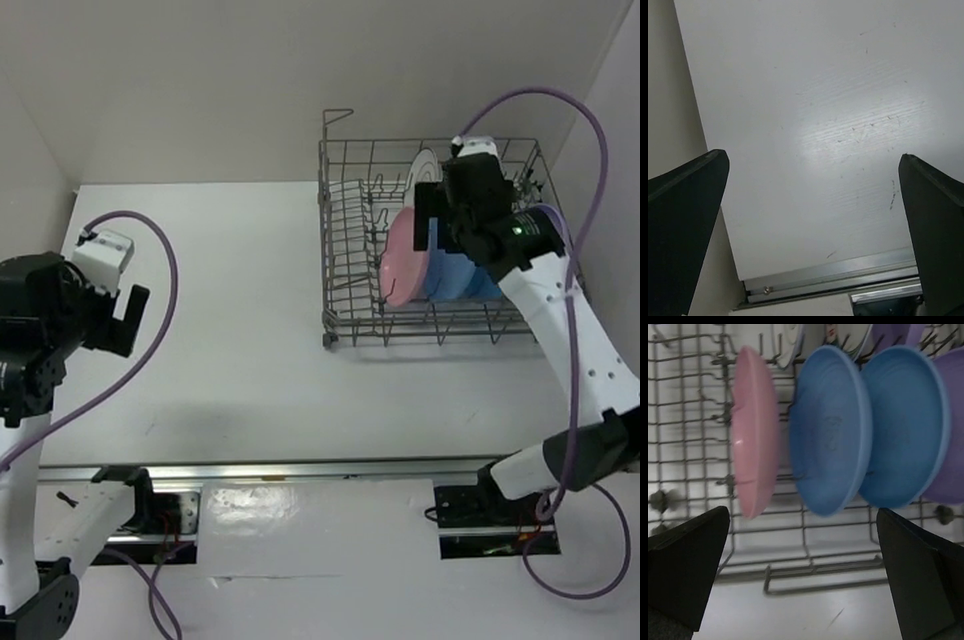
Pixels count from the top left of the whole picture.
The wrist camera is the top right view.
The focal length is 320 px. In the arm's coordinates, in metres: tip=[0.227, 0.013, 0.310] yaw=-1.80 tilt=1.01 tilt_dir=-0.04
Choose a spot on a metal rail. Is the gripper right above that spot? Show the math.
Metal rail: at (832, 275)
Going straight down, the gripper lands at: (884, 157)
Error right in the picture ≈ -0.074 m
Error up in the picture ≈ -0.165 m
Picture right, in the arm's axes = (cos(yaw), sin(yaw)) = (cos(-1.80), sin(-1.80)) = (-0.227, -0.974)
Picture up, in the arm's axes = (-sin(yaw), cos(yaw)) = (0.974, -0.227)
Move = error right * picture right + error up * picture up = -0.074 * (-0.227, -0.974) + (-0.165) * (0.974, -0.227) = (-0.144, 0.110) m
Target = tip + move = (0.227, 0.013) + (-0.144, 0.110) = (0.083, 0.123) m
Distance to move = sqrt((-0.144)^2 + 0.110^2) = 0.181 m
Lined up (within 0.02 m)? 0.181 >= 0.02, so no
